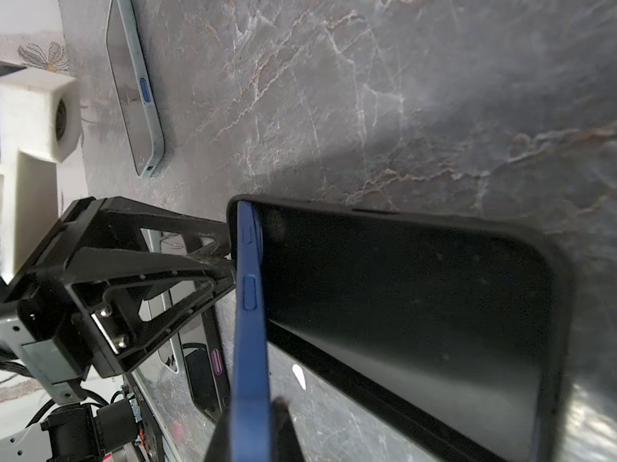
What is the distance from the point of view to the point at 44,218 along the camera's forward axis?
0.506ft

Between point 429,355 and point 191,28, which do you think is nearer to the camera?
point 429,355

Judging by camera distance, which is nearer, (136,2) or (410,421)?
(410,421)

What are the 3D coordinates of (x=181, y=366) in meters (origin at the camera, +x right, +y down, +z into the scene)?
(-0.123, 0.124, 0.315)

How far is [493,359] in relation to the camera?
10.6 cm

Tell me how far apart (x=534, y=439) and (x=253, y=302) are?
0.082 m

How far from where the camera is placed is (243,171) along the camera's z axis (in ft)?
0.636

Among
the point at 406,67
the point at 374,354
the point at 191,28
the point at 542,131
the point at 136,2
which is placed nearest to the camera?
the point at 542,131

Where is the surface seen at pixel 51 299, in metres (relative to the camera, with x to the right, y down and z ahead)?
(-0.121, 0.030, 0.143)

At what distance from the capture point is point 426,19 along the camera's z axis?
0.108m

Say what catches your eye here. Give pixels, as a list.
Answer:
- phone case [411,341]

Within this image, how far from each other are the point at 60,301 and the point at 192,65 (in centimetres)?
16.0

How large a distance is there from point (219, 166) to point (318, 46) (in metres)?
0.101

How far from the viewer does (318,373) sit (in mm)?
157

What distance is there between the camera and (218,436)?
0.078m

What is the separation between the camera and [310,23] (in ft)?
0.460

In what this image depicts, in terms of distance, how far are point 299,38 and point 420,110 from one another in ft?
0.212

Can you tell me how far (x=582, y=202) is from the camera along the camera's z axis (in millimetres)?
90
